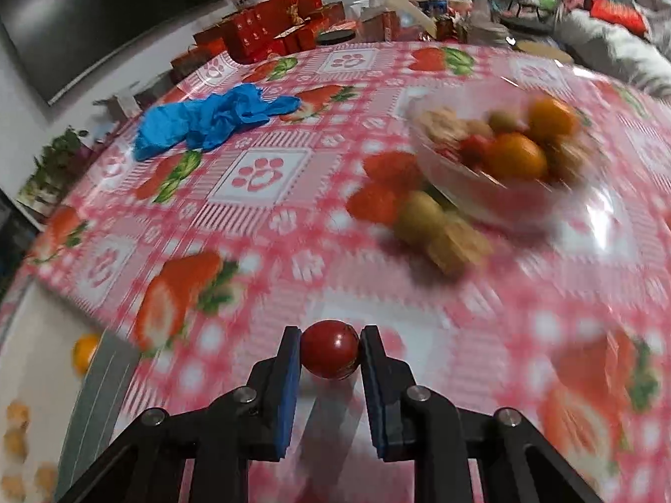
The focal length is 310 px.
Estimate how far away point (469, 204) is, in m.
0.148
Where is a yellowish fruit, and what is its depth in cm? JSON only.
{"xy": [83, 351], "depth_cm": 13.4}
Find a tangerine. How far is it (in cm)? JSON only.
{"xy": [515, 156], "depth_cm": 14.0}
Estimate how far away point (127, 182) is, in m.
0.314
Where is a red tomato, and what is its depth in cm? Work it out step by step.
Position in the image: (330, 342)
Opposite edges: (329, 319), (329, 378)
Apparent size = 378 − 319 = 59 px
Physical size ≈ 2.3 cm
Distance from the camera = focal length × physical size / apparent size = 310 × 2.3 / 59 = 12.1 cm
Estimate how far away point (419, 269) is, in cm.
15.8
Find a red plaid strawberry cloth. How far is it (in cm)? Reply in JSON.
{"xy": [470, 338], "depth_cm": 12.9}
